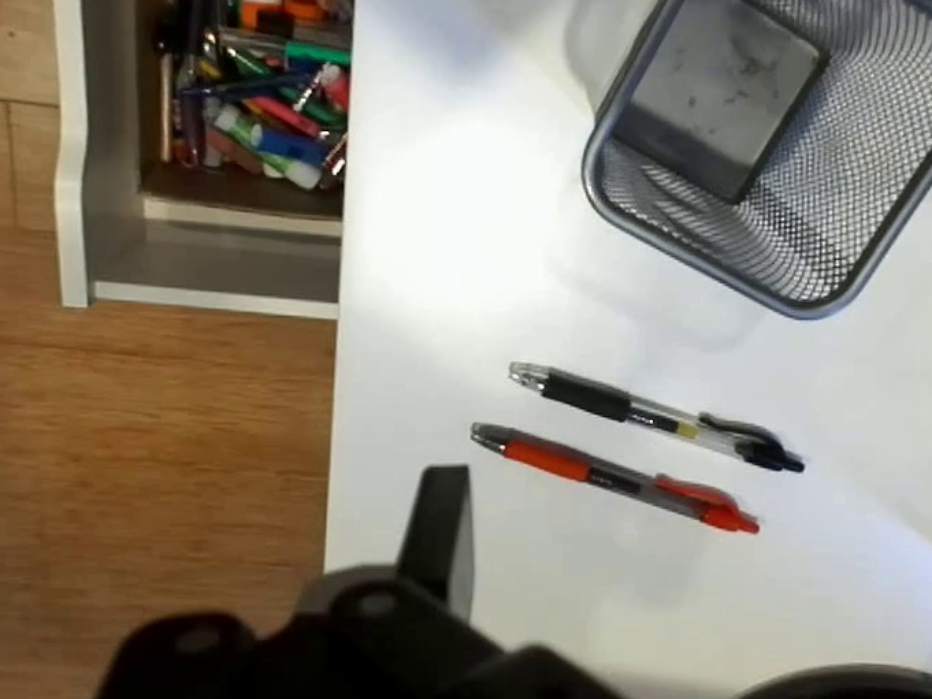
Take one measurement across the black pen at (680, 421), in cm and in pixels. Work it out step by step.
True size ≈ 14.4 cm
Endpoints: (509, 367), (803, 461)
Apparent size = √((803 - 509)² + (461 - 367)²) = 309 px
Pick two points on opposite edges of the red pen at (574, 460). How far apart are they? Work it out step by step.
True size ≈ 14.0 cm
Endpoints: (473, 427), (754, 521)
Apparent size = √((754 - 473)² + (521 - 427)²) = 296 px
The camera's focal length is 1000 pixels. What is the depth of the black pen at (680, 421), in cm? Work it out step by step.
Depth = focal length · true size / apparent size = 1000 · 14.4 / 309 = 46.6 cm
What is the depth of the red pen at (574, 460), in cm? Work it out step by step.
Depth = focal length · true size / apparent size = 1000 · 14.0 / 296 = 47.3 cm
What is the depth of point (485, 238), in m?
0.412
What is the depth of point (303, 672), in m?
0.112
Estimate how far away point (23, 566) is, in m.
1.329
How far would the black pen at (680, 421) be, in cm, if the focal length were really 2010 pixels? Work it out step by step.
Depth = focal length · true size / apparent size = 2010 · 14.4 / 309 = 93.7 cm
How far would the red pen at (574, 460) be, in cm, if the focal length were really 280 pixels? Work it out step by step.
Depth = focal length · true size / apparent size = 280 · 14.0 / 296 = 13.2 cm
